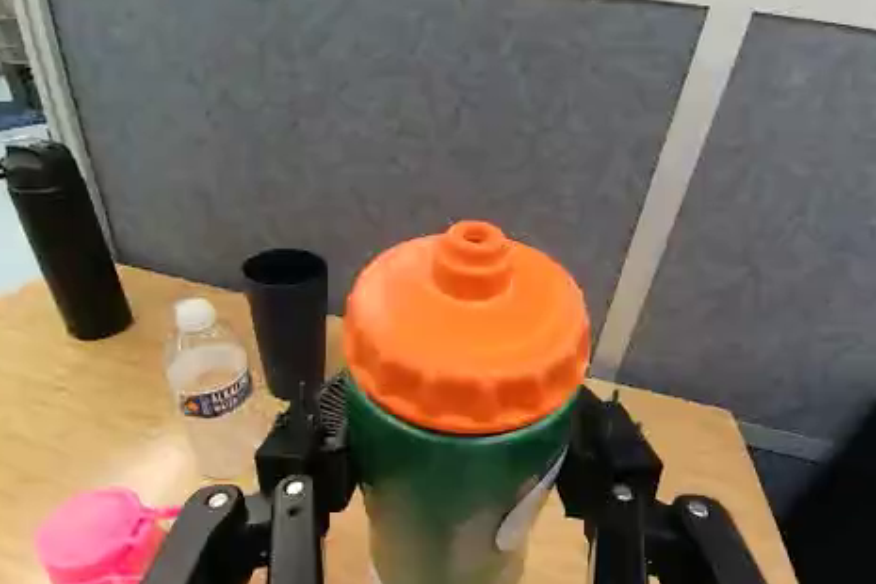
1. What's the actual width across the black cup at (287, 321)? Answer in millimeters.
Somewhere near 72 millimeters.
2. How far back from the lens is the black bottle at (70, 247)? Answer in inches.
Somewhere near 20.9 inches.
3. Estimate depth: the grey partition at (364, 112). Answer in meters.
Looks like 0.570 meters.
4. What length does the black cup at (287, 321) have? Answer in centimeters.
About 17.7 centimeters.
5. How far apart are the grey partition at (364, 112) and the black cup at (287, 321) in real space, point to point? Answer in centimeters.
Roughly 28.3 centimeters.
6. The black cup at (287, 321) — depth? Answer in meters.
Roughly 0.478 meters from the viewpoint.
